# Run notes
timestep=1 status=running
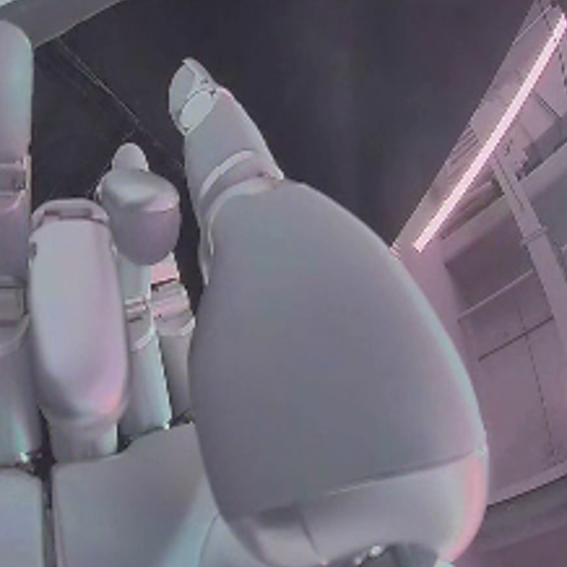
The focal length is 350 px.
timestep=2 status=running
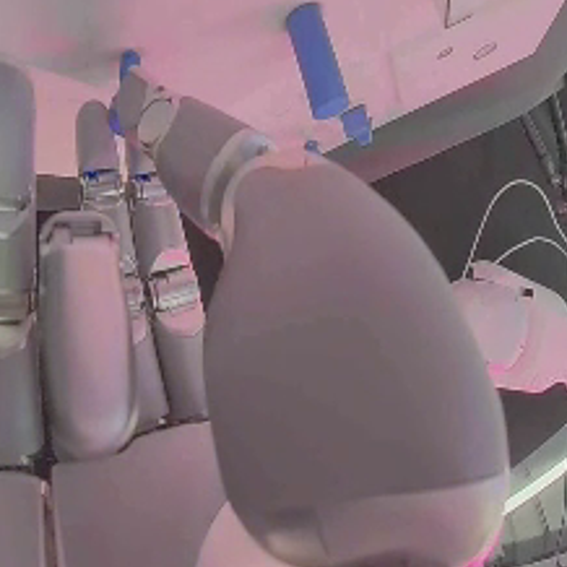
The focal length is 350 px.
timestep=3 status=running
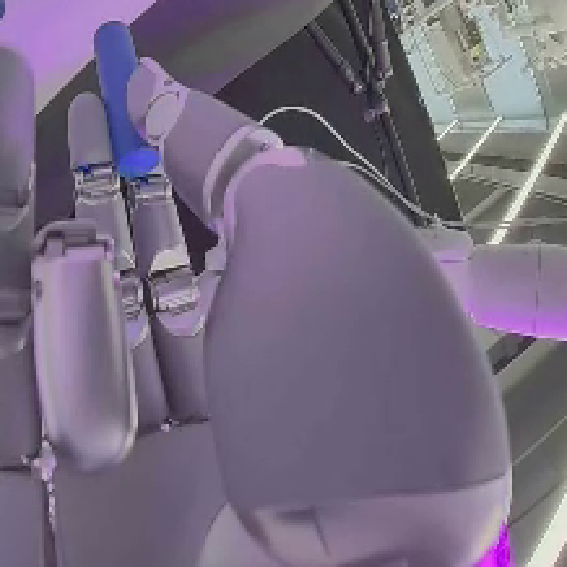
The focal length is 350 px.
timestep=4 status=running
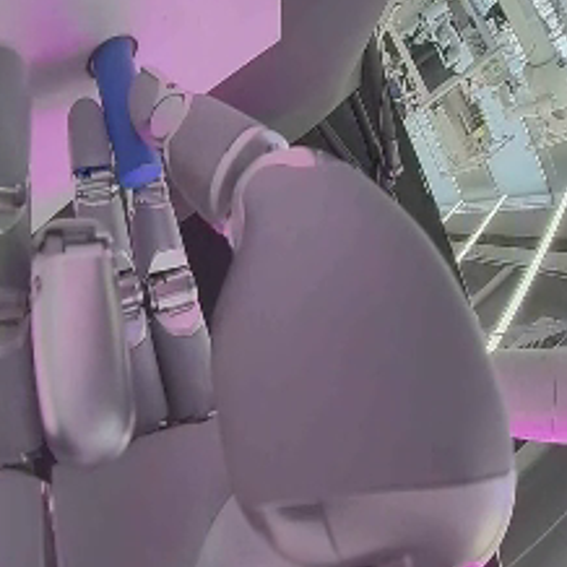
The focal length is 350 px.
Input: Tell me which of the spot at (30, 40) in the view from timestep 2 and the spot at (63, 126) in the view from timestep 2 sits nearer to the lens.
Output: the spot at (30, 40) in the view from timestep 2
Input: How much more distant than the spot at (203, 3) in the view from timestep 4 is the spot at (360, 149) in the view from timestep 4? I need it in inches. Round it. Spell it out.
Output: twenty-three inches
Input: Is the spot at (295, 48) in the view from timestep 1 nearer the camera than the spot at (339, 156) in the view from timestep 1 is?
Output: yes
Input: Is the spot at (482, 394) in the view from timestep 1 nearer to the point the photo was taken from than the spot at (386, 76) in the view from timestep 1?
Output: no
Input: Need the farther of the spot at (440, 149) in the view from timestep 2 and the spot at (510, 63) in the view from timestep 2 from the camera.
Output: the spot at (440, 149) in the view from timestep 2
